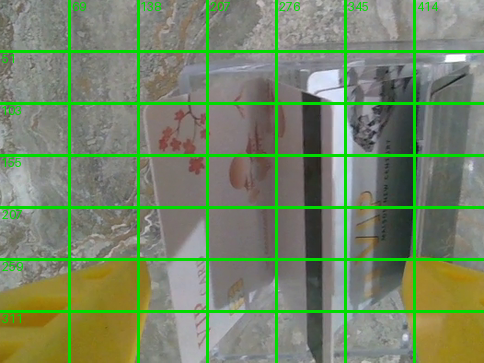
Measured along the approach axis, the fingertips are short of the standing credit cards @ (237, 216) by 2.6 centimetres.
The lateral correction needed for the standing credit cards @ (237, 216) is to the left.
